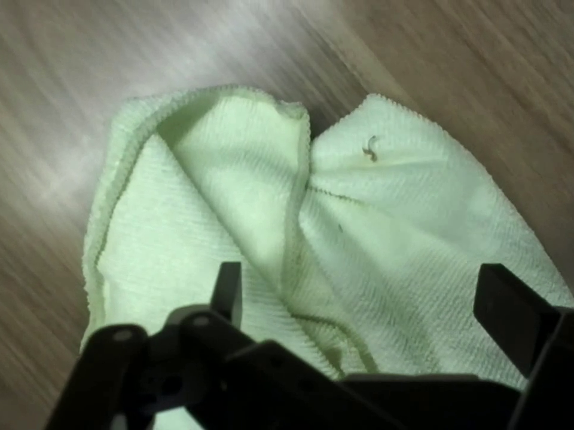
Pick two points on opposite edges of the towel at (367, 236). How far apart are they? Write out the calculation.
True span: about 18.9 cm
Endpoints: (89, 220), (542, 247)
Span in pixels = sqrt((542 - 89)^2 + (247 - 220)^2) = 454 px
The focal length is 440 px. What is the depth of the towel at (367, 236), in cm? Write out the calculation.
Depth = focal length * true span / span in pixels = 440 * 18.9 / 454 = 18.3 cm
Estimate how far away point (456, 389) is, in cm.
9.3
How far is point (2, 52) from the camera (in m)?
0.215
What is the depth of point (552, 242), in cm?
20.0
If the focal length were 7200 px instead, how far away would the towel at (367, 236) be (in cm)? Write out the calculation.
Depth = focal length * true span / span in pixels = 7200 * 18.9 / 454 = 299.7 cm
